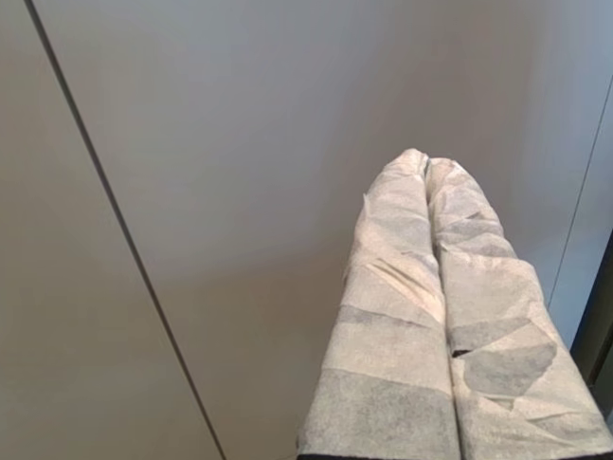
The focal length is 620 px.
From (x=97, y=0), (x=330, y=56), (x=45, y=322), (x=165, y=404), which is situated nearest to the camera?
(x=97, y=0)

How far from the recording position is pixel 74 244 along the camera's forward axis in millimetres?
509

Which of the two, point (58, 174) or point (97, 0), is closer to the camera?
point (97, 0)

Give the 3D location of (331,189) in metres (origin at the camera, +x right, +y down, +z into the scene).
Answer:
(0.022, -0.036, 0.549)

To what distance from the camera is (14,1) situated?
372 mm

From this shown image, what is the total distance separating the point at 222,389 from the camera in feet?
2.36

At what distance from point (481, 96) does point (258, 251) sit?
0.24 metres

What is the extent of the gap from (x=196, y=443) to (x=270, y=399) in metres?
0.11

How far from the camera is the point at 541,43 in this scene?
0.50 m

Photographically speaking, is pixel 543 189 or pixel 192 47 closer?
pixel 192 47

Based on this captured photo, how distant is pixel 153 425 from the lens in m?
0.73

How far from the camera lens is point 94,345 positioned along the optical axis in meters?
0.60

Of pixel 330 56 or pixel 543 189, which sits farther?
pixel 543 189

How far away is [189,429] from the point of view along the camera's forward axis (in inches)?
29.86

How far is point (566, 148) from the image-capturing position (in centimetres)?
60.7

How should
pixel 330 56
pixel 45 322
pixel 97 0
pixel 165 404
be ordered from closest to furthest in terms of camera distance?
pixel 97 0 → pixel 330 56 → pixel 45 322 → pixel 165 404

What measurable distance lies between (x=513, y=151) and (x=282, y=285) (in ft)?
0.86

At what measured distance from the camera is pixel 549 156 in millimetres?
607

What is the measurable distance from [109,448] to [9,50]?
49.6 cm

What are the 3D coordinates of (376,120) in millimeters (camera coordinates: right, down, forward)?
(58, -91, 511)

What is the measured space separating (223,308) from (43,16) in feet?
1.05

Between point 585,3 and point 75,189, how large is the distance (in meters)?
0.43

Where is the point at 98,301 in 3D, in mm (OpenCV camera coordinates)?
(-181, 62, 562)
